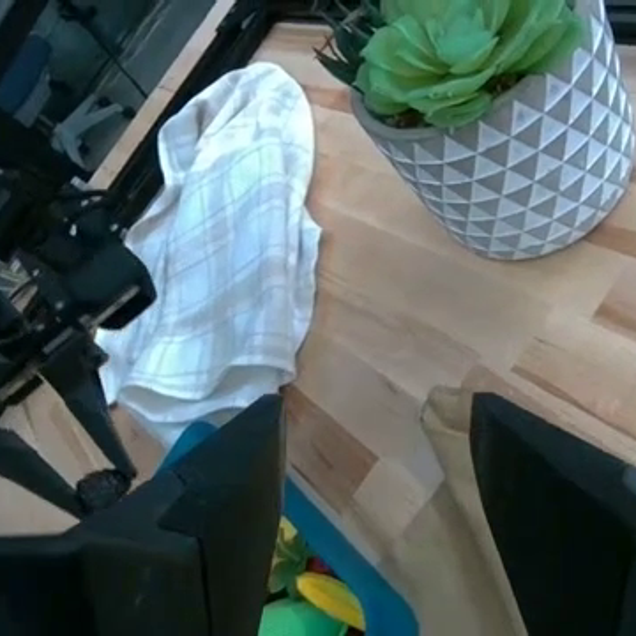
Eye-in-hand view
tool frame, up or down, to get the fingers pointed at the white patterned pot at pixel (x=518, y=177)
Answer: Up
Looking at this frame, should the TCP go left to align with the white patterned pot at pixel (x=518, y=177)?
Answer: Nope
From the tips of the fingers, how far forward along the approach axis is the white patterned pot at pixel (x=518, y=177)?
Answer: About 199 millimetres
